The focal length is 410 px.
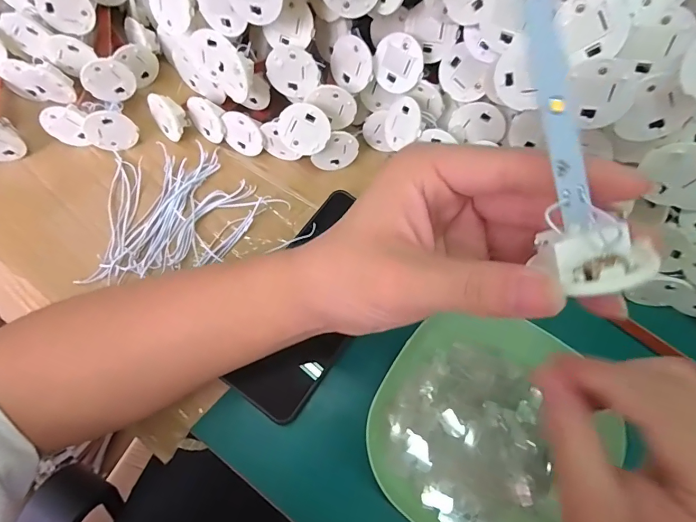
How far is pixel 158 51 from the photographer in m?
0.372

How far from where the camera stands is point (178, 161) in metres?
0.339

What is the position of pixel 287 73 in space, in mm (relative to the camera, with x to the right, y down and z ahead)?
(-45, -137, 301)

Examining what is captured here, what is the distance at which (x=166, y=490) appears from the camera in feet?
1.379

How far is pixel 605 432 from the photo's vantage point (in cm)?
16.8

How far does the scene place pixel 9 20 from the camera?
1.037 feet

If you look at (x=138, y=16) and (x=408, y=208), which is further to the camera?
(x=138, y=16)

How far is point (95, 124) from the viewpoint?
1.054ft

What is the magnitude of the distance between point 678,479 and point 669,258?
187mm

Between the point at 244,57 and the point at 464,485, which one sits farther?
the point at 244,57

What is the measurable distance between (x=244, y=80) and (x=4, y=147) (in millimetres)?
205

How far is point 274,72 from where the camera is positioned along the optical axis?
0.303 m

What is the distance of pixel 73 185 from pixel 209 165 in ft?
0.379

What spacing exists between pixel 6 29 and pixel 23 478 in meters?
0.328

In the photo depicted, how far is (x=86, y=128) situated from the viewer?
1.061 ft

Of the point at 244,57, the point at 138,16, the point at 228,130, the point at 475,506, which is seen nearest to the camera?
the point at 475,506

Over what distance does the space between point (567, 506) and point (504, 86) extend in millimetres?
224

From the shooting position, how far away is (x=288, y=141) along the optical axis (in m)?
0.315

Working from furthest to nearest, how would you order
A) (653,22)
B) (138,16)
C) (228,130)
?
(138,16)
(228,130)
(653,22)

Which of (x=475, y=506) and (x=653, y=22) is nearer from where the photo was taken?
(x=653, y=22)

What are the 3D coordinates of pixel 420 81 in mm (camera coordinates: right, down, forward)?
(53, -131, 303)

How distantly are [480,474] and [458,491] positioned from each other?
0.017 metres

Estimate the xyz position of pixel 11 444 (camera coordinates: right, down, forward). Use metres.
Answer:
(-0.182, 0.099, 0.222)
